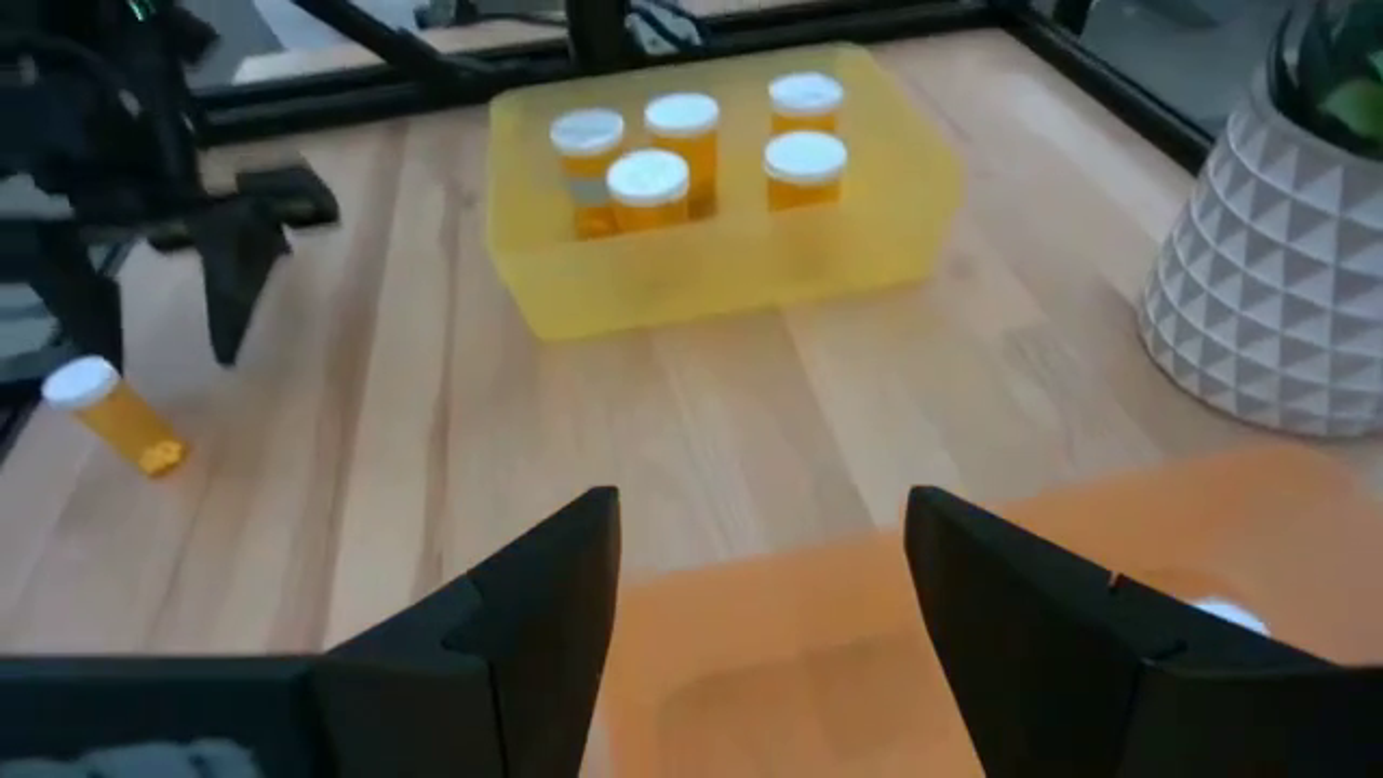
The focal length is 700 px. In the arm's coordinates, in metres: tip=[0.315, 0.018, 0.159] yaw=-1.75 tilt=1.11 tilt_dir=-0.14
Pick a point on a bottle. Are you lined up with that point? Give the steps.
Bottle: at (804, 154)
Where the gripper would land if lowered vertically: below the picture
Offset right in the picture ≈ 0.040 m
Offset up in the picture ≈ 0.295 m
Picture right, in the arm's axes = (cos(yaw), sin(yaw)) = (cos(-1.75), sin(-1.75)) = (-0.178, -0.984)
Picture up, in the arm's axes = (-sin(yaw), cos(yaw)) = (0.984, -0.178)
Move = offset right × picture right + offset up × picture up = 0.040 × (-0.178, -0.984) + 0.295 × (0.984, -0.178) = (0.283, -0.092) m
New position = tip + move = (0.315, 0.018) + (0.283, -0.092) = (0.598, -0.074) m
Length of the move = √(0.283² + (-0.092)²) = 0.298 m
Lined up (within 0.02 m)? 0.298 ≥ 0.02, so no
